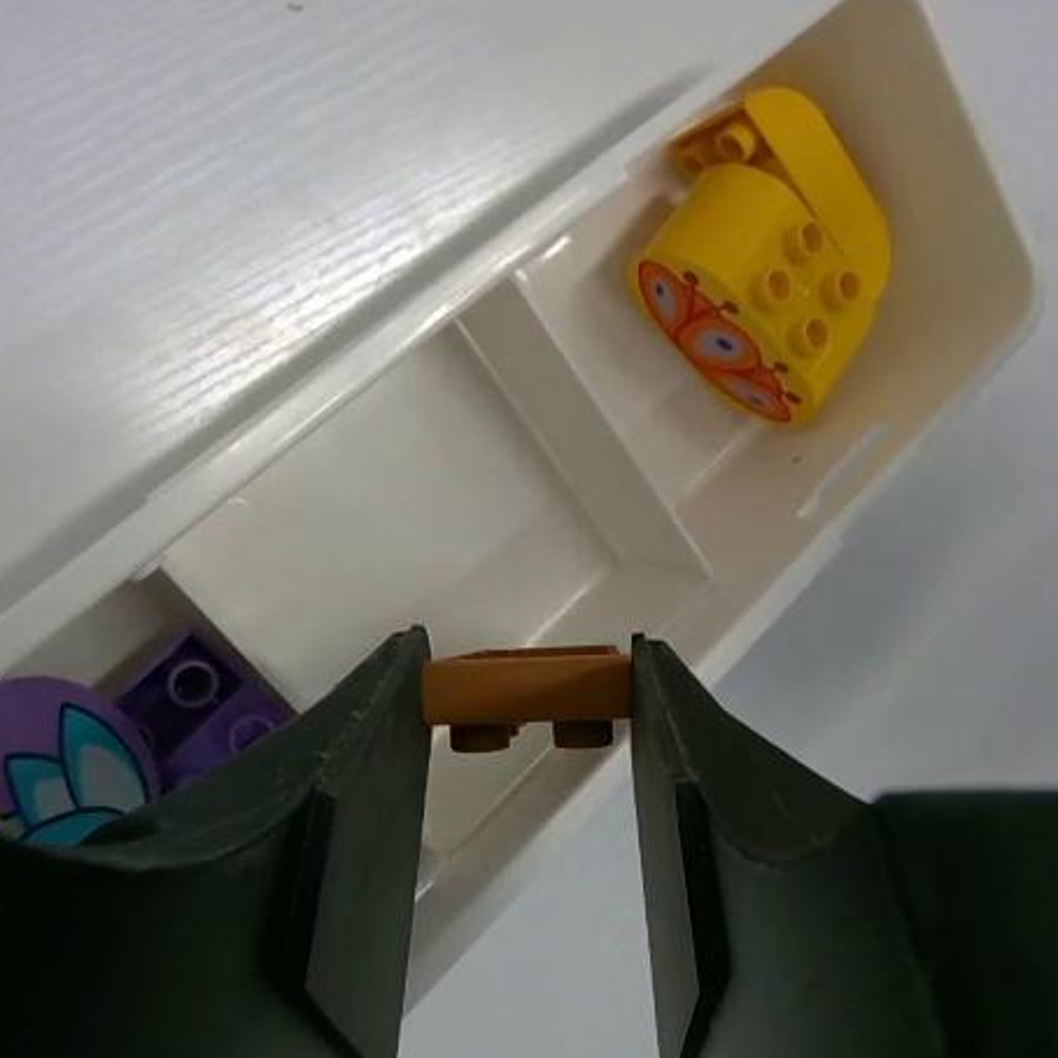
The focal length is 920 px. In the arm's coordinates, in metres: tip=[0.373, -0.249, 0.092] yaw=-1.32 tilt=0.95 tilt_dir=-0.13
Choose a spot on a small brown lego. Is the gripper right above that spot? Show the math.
Small brown lego: pixel (530, 676)
Going straight down, the gripper lands at: (531, 658)
Gap right in the picture ≈ -0.006 m
Gap up in the picture ≈ 0.000 m
Picture right, in the arm's axes = (cos(yaw), sin(yaw)) = (cos(-1.32), sin(-1.32)) = (0.248, -0.969)
Picture up, in the arm's axes = (-sin(yaw), cos(yaw)) = (0.969, 0.248)
Move = gap right × picture right + gap up × picture up = -0.006 × (0.248, -0.969) + 0.000 × (0.969, 0.248) = (-0.001, 0.006) m
Goal = tip + move = (0.373, -0.249) + (-0.001, 0.006) = (0.372, -0.243) m
Length of the move = √((-0.001)² + 0.006²) = 0.006 m
Lined up (within 0.02 m)? 0.006 < 0.02, so yes
